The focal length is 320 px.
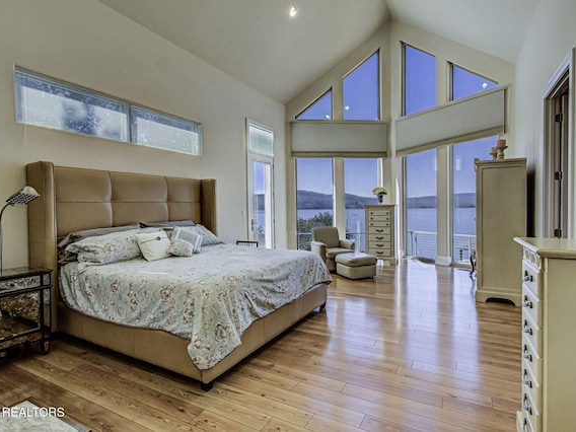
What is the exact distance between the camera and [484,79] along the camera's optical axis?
529 cm

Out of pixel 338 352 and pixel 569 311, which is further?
pixel 338 352

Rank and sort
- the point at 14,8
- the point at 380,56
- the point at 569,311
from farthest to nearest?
the point at 380,56 → the point at 14,8 → the point at 569,311

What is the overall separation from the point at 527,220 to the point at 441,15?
140 inches

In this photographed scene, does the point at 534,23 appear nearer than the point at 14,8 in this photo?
No

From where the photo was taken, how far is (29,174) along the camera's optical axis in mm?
3014

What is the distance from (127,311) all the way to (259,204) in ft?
13.3

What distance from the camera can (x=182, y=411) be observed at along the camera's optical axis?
1.95m

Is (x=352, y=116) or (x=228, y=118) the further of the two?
(x=352, y=116)

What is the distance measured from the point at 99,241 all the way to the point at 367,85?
618 centimetres

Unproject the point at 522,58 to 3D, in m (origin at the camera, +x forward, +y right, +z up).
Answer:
(4.21, 3.20, 2.15)

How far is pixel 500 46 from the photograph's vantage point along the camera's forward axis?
4573 mm

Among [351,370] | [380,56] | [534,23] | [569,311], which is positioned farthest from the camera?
[380,56]

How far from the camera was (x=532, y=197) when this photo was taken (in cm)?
384

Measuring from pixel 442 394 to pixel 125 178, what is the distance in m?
3.75

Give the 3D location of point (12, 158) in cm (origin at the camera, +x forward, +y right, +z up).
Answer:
(296, -251, 52)

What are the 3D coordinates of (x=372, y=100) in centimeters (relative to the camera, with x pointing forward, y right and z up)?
(699, 189, 257)

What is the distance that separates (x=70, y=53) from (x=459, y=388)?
181 inches

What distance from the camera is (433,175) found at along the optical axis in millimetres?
6325

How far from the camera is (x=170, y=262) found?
120 inches

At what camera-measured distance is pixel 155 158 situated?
13.9 ft

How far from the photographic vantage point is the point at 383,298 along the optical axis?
4.18 metres

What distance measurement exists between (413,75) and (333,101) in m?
1.72
